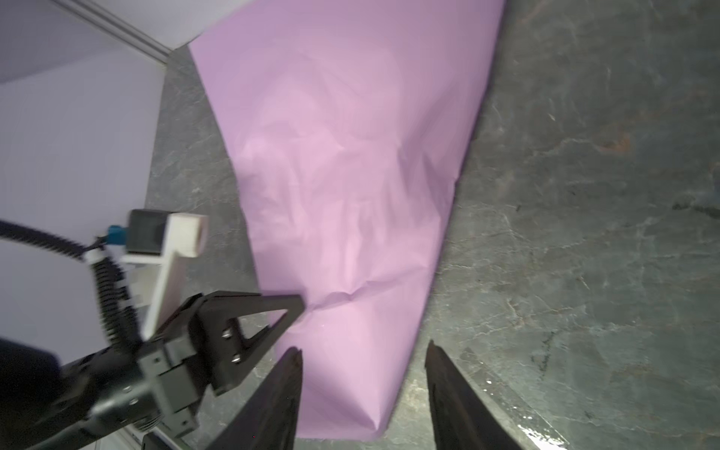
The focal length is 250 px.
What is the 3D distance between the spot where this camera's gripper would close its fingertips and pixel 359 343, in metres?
0.15

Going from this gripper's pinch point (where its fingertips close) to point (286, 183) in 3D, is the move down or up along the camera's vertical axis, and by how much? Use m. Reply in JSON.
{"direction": "up", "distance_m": 0.077}

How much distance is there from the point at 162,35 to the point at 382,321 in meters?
0.77

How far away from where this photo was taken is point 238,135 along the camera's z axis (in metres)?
0.22

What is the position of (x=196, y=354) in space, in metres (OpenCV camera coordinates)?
(-0.123, 0.095, 0.185)

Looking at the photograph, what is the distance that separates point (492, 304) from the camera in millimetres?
215

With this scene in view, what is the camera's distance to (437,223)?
0.735ft

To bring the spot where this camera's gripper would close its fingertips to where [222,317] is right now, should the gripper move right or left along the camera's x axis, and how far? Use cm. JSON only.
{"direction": "left", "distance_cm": 11.0}

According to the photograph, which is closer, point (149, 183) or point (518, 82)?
point (518, 82)

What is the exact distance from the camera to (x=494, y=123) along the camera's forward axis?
0.756 feet

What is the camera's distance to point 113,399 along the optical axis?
0.578ft

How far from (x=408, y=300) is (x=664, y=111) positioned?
22.7 cm

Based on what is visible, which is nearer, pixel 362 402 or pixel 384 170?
pixel 384 170

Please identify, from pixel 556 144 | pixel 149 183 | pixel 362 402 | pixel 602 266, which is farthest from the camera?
pixel 149 183

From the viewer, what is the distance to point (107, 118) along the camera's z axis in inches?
21.68

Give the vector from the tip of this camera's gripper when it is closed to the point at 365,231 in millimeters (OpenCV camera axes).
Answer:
(3, -38, 130)

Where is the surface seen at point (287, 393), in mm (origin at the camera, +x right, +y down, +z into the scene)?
(-24, 53, 80)

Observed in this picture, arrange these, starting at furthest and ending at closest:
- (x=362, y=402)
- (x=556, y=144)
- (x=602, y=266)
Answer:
(x=362, y=402) → (x=556, y=144) → (x=602, y=266)

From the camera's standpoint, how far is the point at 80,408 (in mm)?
169

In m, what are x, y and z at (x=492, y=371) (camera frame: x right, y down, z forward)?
(0.106, 0.120, 0.210)

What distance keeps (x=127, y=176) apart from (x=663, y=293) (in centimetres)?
85.2

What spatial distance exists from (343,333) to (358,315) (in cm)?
2.3

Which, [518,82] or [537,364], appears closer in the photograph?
[537,364]

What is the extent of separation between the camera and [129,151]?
1.898 feet

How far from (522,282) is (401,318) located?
0.10 meters

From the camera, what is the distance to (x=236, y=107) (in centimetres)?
21.4

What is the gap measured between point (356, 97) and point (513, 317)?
0.21 m
